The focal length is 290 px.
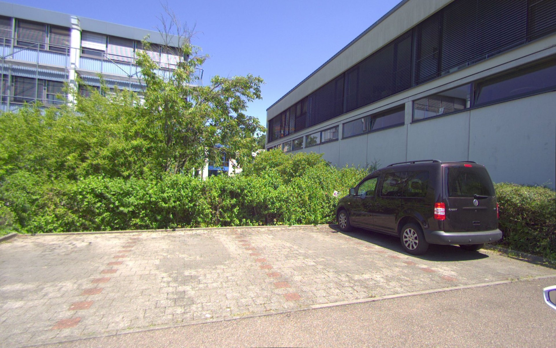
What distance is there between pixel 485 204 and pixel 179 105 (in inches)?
320

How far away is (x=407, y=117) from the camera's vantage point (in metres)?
12.5

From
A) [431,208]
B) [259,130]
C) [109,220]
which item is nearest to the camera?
[431,208]

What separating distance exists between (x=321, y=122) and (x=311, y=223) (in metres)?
12.7

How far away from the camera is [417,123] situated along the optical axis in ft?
39.2

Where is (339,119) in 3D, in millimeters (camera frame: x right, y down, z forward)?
(3756, -3408, 17957)

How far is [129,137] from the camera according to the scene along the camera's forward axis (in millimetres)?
8554

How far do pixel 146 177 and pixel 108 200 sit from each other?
1.10 meters

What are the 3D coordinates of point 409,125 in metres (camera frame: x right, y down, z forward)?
(5.60, -2.11, 12.36)

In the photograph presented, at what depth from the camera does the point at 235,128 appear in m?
11.2

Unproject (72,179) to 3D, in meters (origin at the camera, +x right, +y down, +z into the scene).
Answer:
(-5.33, 0.09, 7.31)

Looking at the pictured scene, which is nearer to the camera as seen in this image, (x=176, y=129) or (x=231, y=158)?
(x=176, y=129)

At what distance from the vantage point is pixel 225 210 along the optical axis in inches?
331

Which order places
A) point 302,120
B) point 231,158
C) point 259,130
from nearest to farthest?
point 231,158 → point 259,130 → point 302,120

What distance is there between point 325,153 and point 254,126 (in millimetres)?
8545

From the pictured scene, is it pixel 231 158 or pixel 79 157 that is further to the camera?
pixel 231 158

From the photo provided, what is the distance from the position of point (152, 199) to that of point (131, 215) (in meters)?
0.69

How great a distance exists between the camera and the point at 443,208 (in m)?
5.32

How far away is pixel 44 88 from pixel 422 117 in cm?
2022

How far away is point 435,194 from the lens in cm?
538

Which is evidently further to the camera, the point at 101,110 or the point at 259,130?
the point at 259,130

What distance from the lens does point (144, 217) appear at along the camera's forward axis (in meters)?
7.62

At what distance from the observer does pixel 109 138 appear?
774 centimetres
